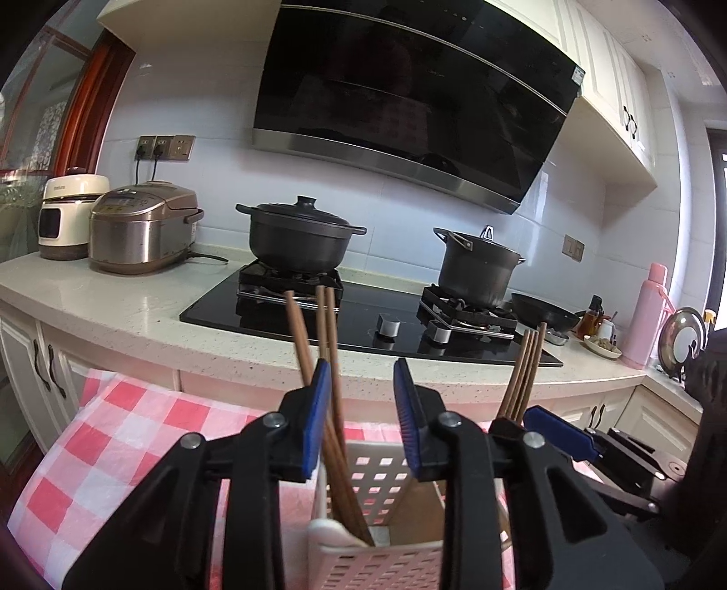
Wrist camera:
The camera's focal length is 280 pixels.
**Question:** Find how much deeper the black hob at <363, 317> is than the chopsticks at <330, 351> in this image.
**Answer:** 406 millimetres.

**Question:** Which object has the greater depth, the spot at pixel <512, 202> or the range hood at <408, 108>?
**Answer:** The spot at pixel <512, 202>.

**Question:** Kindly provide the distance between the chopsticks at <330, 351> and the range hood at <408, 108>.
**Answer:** 733 millimetres.

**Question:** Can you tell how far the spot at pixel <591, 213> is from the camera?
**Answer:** 1030 millimetres.

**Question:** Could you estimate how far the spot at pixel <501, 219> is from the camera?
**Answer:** 968 millimetres.

